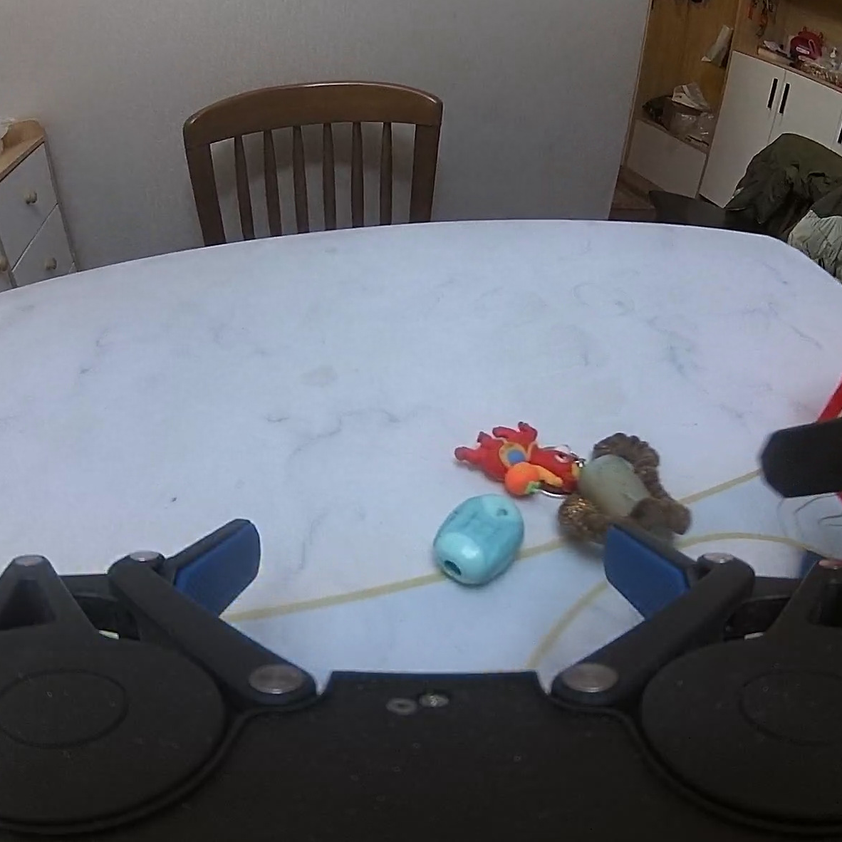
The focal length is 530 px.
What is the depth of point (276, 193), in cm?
88.6
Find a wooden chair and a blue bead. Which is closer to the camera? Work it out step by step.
Wooden chair: pixel (314, 105), depth ≈ 79.1 cm
Blue bead: pixel (479, 539), depth ≈ 19.5 cm
Comparison: 19.5 < 79.1
Closer: blue bead
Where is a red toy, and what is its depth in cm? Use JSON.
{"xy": [514, 461], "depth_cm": 23.5}
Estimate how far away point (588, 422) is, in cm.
27.4
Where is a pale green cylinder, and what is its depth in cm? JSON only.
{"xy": [611, 486], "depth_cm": 21.2}
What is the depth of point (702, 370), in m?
0.316
